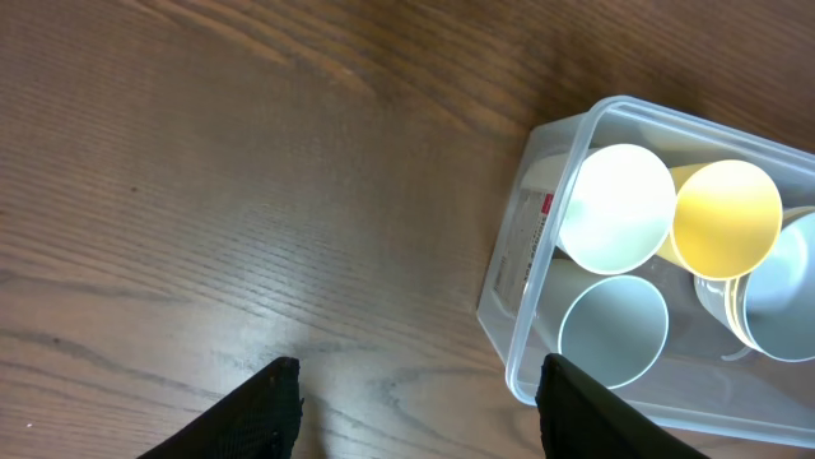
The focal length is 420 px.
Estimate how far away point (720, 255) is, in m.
0.269
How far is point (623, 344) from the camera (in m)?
0.280
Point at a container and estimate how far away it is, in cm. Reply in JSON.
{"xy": [715, 393], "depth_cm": 34.4}
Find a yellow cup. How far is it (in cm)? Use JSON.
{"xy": [726, 228], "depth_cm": 27.0}
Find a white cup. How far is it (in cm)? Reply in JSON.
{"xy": [601, 316], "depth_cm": 29.0}
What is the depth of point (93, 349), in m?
0.296
